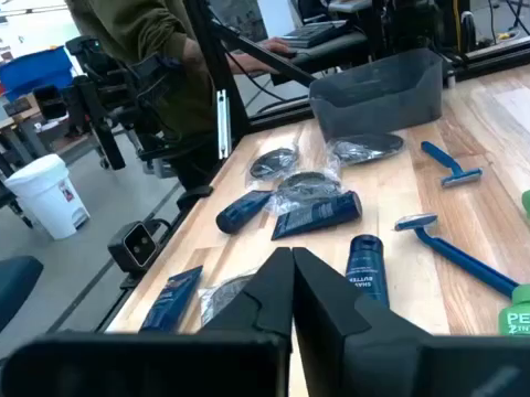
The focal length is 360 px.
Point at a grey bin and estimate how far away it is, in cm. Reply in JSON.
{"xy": [371, 89], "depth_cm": 66.8}
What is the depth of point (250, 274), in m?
0.377
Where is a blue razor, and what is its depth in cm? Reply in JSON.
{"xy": [462, 176], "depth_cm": 37.8}
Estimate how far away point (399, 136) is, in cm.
53.3
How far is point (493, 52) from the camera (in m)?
0.678
